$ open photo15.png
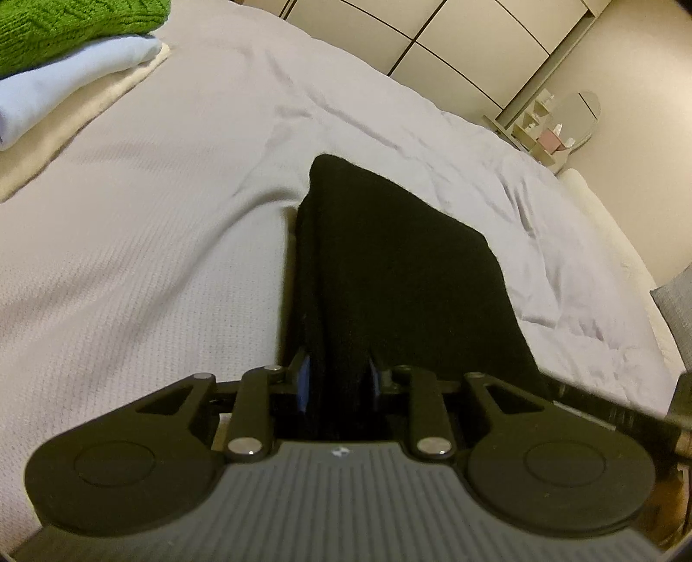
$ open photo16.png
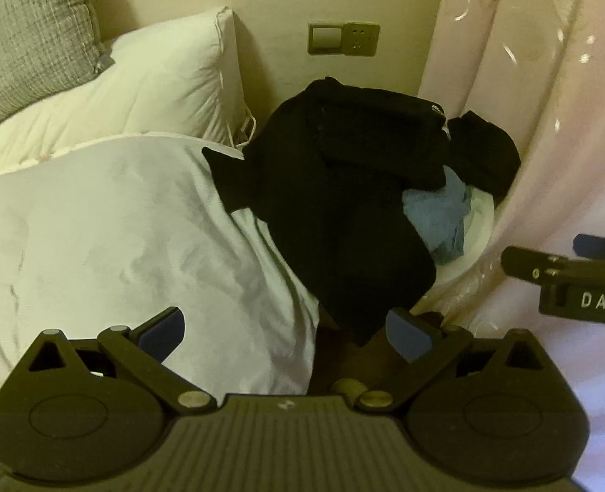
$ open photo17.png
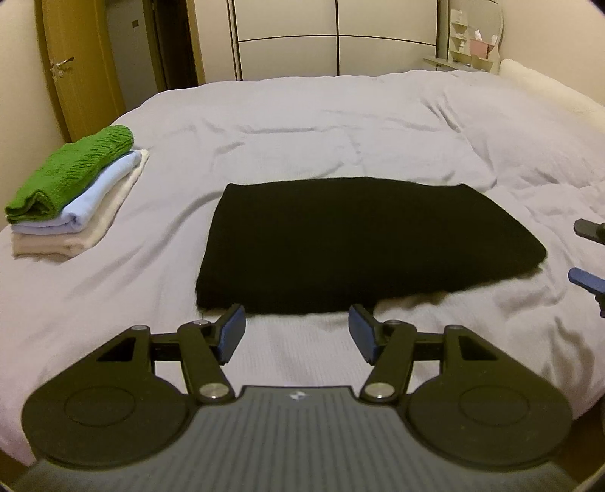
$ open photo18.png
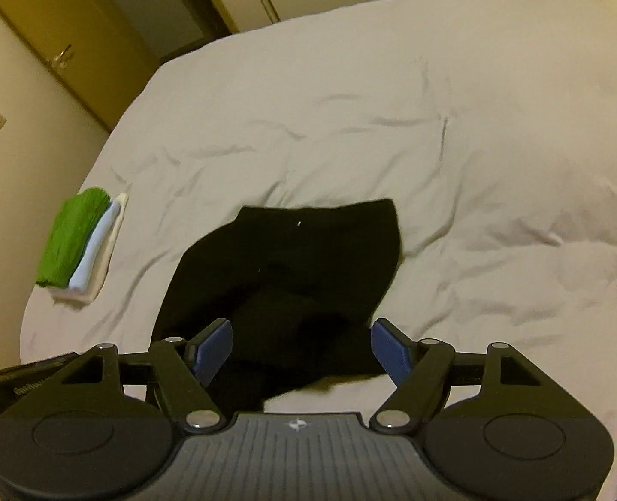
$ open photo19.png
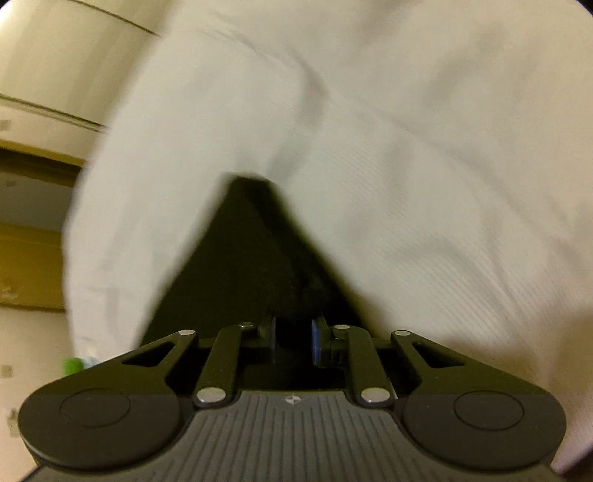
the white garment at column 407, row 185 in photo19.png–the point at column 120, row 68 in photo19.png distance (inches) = 82.3
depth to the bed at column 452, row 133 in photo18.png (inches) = 19.5
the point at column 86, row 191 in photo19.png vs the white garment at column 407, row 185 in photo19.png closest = white garment at column 407, row 185 in photo19.png
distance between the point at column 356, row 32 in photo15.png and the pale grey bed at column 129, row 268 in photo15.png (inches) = 83.7
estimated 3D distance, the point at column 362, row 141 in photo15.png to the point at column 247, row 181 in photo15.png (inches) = 10.8
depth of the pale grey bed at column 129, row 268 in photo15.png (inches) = 5.8
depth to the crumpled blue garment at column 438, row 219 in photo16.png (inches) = 16.7
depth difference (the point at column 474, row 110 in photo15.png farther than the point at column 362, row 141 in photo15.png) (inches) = 59.5
